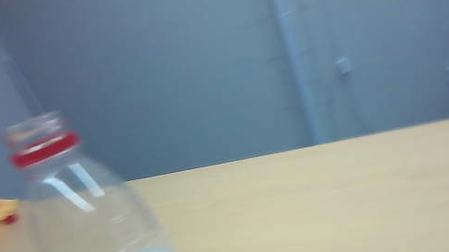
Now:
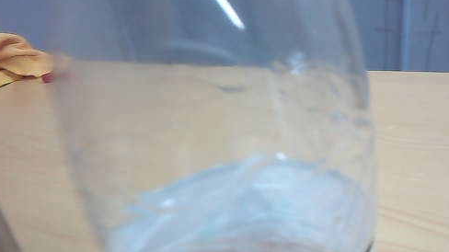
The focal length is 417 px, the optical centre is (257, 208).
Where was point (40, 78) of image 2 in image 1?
[2, 222]
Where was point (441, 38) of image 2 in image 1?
[336, 104]
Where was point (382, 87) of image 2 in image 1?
[270, 169]
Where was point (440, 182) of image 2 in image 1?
[302, 230]
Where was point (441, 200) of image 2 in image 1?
[301, 243]
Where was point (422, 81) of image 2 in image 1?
[297, 158]
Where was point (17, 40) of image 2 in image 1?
out of view
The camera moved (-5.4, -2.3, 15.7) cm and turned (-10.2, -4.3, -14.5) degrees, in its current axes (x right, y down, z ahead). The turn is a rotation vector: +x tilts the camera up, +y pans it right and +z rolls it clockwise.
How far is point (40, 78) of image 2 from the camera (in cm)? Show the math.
Same point in image 1: (2, 222)
Lens distortion: small
With the camera's turn undone = (2, 222) rotated by (10.2, 4.3, 14.5) degrees = (51, 89)
Disparity in x = 51 - 40 = 11 px
Pixels from centre = 51 - 257 = -206 px
Depth = (focal length * move right - pixels from centre * move ahead) / disparity = (417 * (-5.4) - (-206) * 15.7) / 11 = (-2251.8 - (-3234.2)) / 11 = 982.4 / 11 = 89.3 cm
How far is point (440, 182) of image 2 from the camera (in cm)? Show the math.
Same point in image 1: (302, 230)
Lens distortion: small
With the camera's turn undone = (302, 230) rotated by (10.2, 4.3, 14.5) degrees = (336, 171)
Disparity in x = 336 - 440 = -104 px
Pixels from centre = 336 - 257 = 79 px
Depth = (focal length * move right - pixels from centre * move ahead) / disparity = (417 * (-5.4) - 79 * 15.7) / (-104) = (-2251.8 - 1240.3) / (-104) = -3492.1 / (-104) = 33.6 cm
